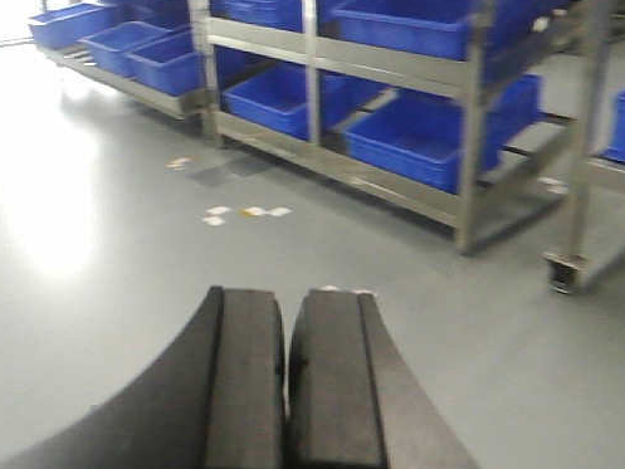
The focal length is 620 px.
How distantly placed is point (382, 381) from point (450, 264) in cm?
178.2

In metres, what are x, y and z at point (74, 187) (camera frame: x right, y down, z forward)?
(-0.914, -0.178, 2.349)

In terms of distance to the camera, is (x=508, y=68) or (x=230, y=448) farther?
(x=508, y=68)

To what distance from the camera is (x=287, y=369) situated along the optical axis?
3.96 inches

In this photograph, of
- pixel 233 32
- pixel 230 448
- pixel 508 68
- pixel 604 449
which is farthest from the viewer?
pixel 233 32

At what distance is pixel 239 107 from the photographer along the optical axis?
100.13 inches

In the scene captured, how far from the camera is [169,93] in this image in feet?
8.970

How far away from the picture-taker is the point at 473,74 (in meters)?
1.636

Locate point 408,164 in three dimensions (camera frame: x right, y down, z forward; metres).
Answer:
(0.297, -0.220, 1.954)

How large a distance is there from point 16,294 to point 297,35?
4.050 feet

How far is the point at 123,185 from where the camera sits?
238.2 cm

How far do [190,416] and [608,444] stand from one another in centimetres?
138.3

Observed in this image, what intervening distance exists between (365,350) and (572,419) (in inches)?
54.44

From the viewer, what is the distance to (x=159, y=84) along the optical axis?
109.22 inches

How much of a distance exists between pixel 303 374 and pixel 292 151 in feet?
7.502

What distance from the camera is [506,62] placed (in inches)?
68.25

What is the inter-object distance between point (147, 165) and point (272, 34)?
30.05 inches

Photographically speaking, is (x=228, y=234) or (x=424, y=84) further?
(x=228, y=234)

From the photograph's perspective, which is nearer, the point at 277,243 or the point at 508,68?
the point at 508,68

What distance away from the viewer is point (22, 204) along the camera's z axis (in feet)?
7.255

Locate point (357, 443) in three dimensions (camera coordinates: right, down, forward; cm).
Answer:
(0.6, 2.6, 8.0)

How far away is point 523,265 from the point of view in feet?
5.957

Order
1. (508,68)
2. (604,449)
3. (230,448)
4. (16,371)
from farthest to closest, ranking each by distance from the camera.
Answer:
1. (508,68)
2. (16,371)
3. (604,449)
4. (230,448)
